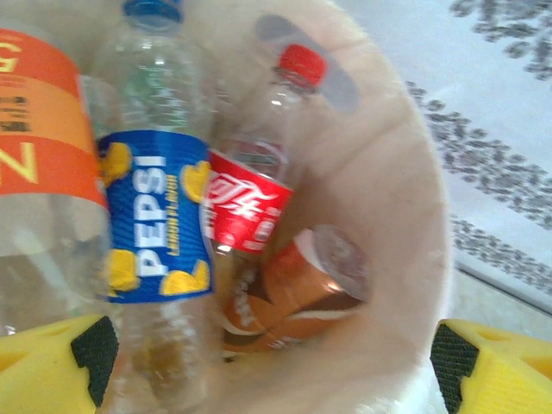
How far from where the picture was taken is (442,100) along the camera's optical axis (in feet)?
1.064

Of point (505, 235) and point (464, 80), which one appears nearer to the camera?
point (464, 80)

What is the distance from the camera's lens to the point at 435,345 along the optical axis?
0.304ft

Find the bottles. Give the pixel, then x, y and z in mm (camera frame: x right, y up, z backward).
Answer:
[155,224], at (-51, -7, -152)

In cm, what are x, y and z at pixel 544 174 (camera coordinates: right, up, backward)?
(30.5, 3.9, -37.3)

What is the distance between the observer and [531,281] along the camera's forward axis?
61.1 cm

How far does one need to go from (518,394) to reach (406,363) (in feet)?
0.321

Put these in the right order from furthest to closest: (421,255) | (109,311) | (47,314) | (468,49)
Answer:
(468,49) > (421,255) > (109,311) > (47,314)

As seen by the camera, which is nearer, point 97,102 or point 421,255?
point 97,102

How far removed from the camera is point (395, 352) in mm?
161

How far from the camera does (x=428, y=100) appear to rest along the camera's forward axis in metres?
0.328

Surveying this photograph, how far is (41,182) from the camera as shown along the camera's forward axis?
120 millimetres

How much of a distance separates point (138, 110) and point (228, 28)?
0.351 feet

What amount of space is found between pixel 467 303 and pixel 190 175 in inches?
23.85

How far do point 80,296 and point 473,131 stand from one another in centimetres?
37.5

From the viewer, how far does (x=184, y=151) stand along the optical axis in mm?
165

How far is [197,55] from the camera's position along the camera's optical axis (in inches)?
7.37

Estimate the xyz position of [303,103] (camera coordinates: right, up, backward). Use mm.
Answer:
(22, 71, -227)
